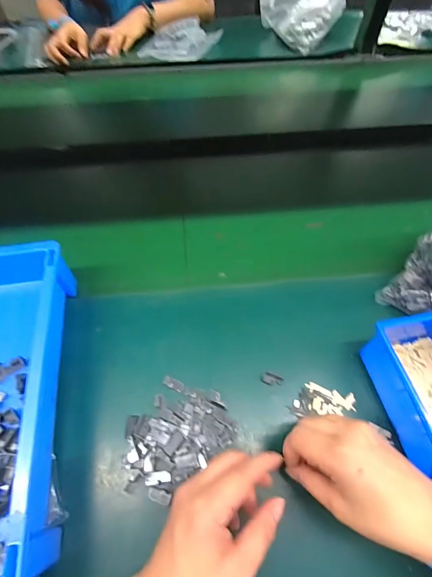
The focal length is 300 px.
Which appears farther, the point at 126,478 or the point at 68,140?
the point at 68,140

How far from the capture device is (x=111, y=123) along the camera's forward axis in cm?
101.2

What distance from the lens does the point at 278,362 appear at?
1.137 feet

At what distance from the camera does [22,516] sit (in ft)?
0.700

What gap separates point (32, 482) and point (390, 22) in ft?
4.250

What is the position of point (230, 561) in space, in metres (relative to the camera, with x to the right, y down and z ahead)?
(0.010, 0.175, 0.192)

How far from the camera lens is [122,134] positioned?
1054mm

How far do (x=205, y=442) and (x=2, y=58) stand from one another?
1008mm

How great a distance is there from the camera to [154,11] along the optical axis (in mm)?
825

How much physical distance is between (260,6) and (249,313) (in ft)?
2.980

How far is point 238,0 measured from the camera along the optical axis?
2.873 ft

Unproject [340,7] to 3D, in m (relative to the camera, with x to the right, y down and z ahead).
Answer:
(0.321, -0.723, 0.769)

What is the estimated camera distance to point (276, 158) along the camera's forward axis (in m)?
0.960

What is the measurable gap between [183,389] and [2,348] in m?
0.237

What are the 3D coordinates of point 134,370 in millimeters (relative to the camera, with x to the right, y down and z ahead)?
(-89, 90, 328)

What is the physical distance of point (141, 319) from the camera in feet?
1.191

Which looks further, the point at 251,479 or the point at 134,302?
the point at 134,302

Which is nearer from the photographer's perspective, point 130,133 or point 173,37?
point 173,37

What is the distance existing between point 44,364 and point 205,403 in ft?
0.515

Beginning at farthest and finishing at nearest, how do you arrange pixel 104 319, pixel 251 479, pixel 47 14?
pixel 47 14 > pixel 104 319 > pixel 251 479

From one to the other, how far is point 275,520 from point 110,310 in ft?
0.881

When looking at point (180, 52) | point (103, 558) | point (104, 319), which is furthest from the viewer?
point (180, 52)

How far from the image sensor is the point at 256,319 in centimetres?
36.9
